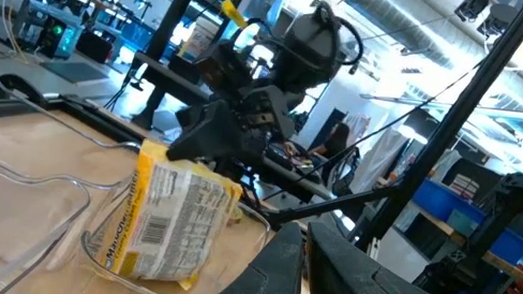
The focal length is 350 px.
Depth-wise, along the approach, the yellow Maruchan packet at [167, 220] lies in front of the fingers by 23 centimeters.
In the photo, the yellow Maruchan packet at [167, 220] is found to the left of the gripper.
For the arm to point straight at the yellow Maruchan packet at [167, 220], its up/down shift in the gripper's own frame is 11 centimeters down.
